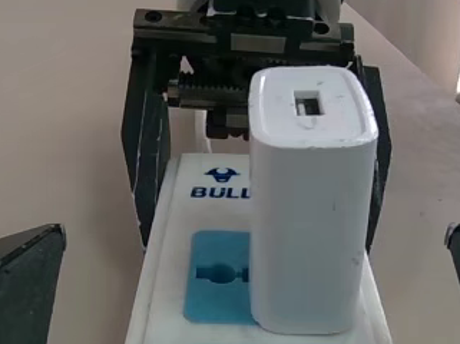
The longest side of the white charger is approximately 6.1 cm.
